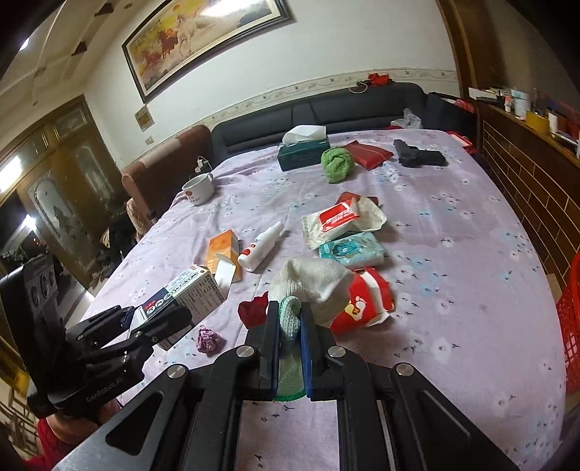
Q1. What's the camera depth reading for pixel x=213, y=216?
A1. Roughly 49 cm

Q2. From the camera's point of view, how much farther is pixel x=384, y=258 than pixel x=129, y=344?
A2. Roughly 15 cm

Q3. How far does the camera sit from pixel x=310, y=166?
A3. Roughly 55 cm

